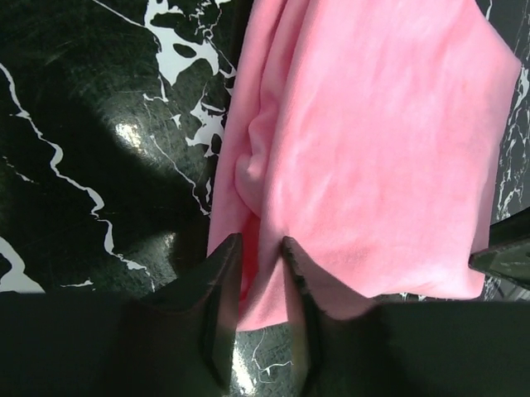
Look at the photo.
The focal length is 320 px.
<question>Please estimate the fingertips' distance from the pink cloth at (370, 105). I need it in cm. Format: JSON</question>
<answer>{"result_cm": 9.9}</answer>
